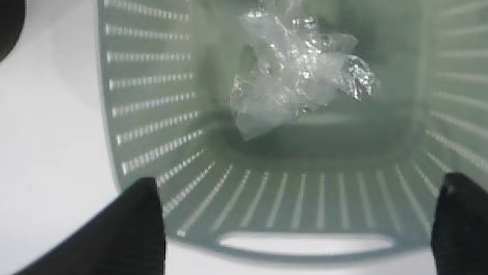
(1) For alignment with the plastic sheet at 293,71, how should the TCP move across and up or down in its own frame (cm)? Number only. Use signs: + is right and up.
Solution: 0.2, -3.6
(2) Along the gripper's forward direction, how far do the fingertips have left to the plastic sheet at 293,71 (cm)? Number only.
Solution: 15.6
